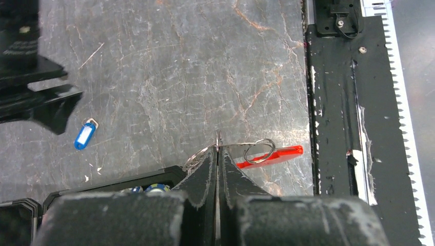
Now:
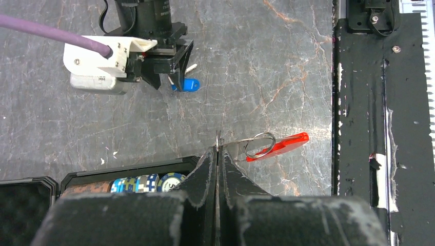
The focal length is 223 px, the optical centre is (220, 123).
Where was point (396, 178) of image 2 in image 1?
[372, 172]
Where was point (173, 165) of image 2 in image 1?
[156, 176]
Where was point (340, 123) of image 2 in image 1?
[317, 123]
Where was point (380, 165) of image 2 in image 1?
[357, 160]
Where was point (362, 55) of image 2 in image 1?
[333, 57]
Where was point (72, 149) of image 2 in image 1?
[55, 168]
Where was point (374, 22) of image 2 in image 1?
[340, 26]
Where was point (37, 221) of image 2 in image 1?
[18, 245]
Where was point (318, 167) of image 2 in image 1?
[299, 167]
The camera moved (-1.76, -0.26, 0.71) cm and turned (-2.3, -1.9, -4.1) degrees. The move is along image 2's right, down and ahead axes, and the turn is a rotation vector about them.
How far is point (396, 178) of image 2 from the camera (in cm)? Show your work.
Match in image 1: (372, 172)
Lens distortion: small
With the camera's turn undone = (372, 172) rotated by (2.3, 1.9, 4.1) degrees = (378, 175)
Shift in x = 378 − 396 = -18 px
Pixels from centre = 378 − 220 = 158 px
Depth = (focal length × move right − pixels from centre × move ahead) / shift = (223 × (-1.76) − 158 × 0.71) / (-18) = (-392.48 − 112.18) / (-18) = -504.66 / (-18) = 28.0 cm
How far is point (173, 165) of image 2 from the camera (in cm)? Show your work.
Match in image 1: (156, 176)
Lens distortion: small
With the camera's turn undone = (156, 176) rotated by (2.3, 1.9, 4.1) degrees = (161, 162)
Shift in x = 161 − 173 = -12 px
Pixels from centre = 161 − 220 = -59 px
Depth = (focal length × move right − pixels from centre × move ahead) / shift = (223 × (-1.76) − (-59) × 0.71) / (-12) = (-392.48 − (-41.89)) / (-12) = -350.59 / (-12) = 29.2 cm
